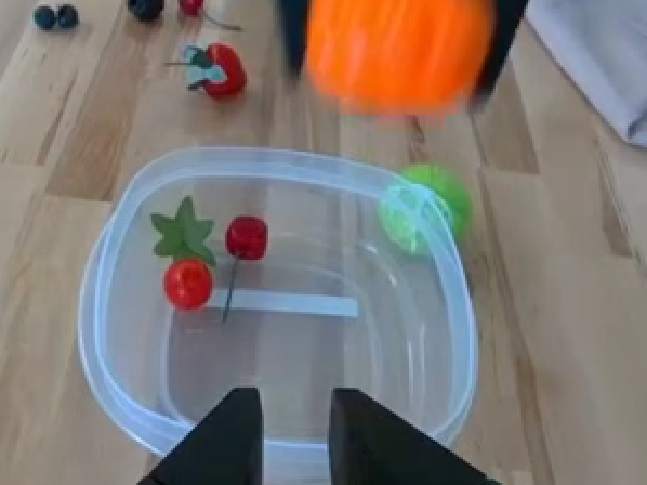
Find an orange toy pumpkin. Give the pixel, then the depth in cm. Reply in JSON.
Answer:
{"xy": [399, 27], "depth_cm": 19.2}

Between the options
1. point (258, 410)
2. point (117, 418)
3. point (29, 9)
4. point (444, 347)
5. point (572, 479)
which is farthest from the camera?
point (29, 9)

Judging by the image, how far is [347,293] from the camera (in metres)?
0.371

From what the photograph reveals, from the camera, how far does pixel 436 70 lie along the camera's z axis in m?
0.197

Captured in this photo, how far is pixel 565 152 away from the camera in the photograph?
0.490m

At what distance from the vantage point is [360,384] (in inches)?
13.29

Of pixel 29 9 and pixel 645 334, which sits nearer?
pixel 645 334

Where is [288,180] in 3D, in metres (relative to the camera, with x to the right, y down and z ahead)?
(-0.022, -0.035, 0.415)

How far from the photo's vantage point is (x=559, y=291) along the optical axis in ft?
1.326

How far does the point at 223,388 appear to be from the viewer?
321 millimetres

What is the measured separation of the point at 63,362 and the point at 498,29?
0.753 ft

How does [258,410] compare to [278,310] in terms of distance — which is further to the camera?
[278,310]

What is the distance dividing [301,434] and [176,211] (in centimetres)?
14.3

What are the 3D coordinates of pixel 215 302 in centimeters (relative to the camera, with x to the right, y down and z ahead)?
(-5.5, 3.0, 35.1)

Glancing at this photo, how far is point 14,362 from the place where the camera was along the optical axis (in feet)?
1.008

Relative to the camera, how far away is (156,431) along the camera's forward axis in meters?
0.296

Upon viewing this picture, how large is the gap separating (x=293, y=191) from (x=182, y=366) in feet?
0.435

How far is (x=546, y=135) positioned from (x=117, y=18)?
0.309m
